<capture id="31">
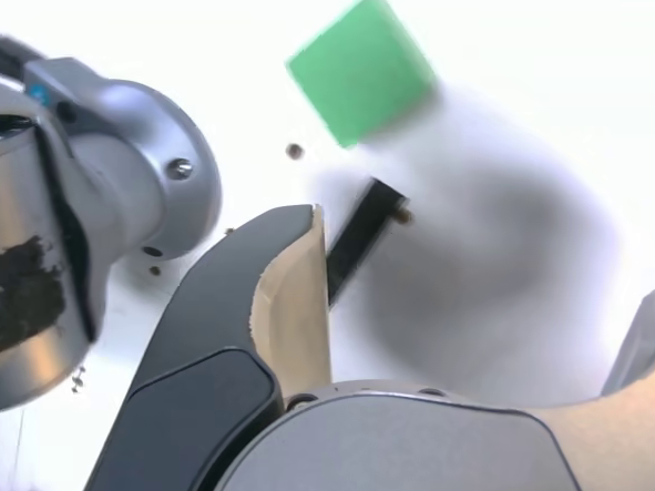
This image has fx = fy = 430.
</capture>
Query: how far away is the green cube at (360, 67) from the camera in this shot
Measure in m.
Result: Depth: 0.156 m.
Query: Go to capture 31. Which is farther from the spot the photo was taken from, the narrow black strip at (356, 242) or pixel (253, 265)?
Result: The narrow black strip at (356, 242) is the farther one.
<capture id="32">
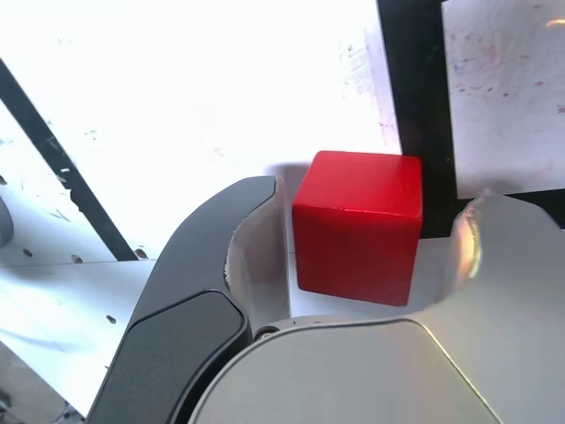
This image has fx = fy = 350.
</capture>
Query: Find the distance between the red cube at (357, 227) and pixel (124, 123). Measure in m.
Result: About 0.122 m, straight-line.
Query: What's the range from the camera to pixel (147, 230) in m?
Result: It's roughly 0.204 m from the lens.
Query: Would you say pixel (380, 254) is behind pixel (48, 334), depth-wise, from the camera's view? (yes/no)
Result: no
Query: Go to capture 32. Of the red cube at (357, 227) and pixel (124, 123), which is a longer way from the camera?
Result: Pixel (124, 123) is farther.
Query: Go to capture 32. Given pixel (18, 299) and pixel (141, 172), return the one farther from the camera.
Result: Pixel (18, 299) is the more distant one.
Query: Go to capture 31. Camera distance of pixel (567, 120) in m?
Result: Roughly 0.183 m.
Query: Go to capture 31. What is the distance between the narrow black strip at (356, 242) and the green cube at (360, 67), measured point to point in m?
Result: roughly 0.102 m
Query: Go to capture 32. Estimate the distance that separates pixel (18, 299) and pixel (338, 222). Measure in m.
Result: The distance is about 0.346 m.
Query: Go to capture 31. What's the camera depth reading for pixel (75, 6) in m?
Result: Maybe 0.217 m.
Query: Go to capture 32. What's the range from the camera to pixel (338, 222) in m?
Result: About 0.111 m.
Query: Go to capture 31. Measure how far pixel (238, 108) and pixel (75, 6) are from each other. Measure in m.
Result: About 0.098 m apart.
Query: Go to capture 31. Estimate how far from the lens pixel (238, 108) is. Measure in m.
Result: Its depth is about 0.219 m.
